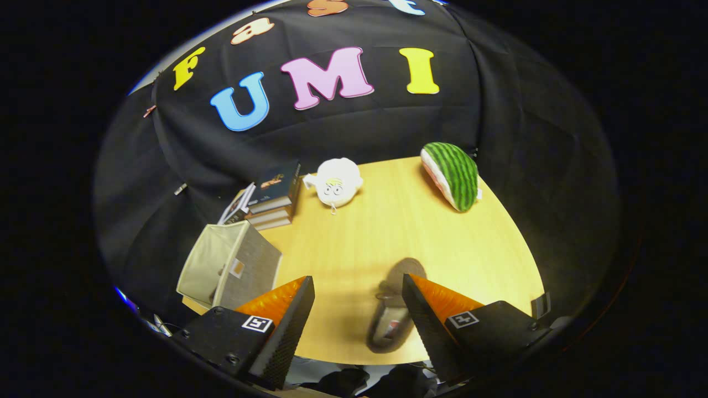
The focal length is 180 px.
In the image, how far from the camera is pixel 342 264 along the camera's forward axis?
0.43 m

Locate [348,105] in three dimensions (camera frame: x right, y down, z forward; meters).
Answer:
(-0.048, -0.518, 0.695)

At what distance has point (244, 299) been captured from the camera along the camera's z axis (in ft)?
0.93

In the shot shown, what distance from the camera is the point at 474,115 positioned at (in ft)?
2.38

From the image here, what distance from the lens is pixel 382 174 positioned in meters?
0.70

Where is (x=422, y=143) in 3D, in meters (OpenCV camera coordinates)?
(0.333, -0.375, 0.854)

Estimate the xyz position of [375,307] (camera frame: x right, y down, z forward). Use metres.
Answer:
(0.036, 0.244, 0.327)

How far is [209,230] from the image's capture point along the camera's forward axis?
0.40 metres

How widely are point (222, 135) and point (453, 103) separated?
1.22 metres

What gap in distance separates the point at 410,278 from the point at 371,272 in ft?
0.94

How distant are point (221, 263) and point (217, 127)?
0.79 metres

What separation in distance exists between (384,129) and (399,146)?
12.9cm

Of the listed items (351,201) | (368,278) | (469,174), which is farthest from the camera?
(351,201)

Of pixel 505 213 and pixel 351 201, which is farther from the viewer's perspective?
pixel 351 201

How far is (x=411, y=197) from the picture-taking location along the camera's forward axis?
1.846ft

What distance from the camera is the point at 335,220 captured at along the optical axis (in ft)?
1.84

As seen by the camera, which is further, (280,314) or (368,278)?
(368,278)

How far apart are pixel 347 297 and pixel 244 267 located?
0.788ft

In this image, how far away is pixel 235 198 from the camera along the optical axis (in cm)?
93.9

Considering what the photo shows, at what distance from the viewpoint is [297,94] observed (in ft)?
2.07

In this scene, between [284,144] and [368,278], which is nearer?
[368,278]

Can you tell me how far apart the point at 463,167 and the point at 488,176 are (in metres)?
0.66

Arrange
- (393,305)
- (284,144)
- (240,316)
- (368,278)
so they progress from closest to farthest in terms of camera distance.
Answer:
(240,316)
(393,305)
(368,278)
(284,144)
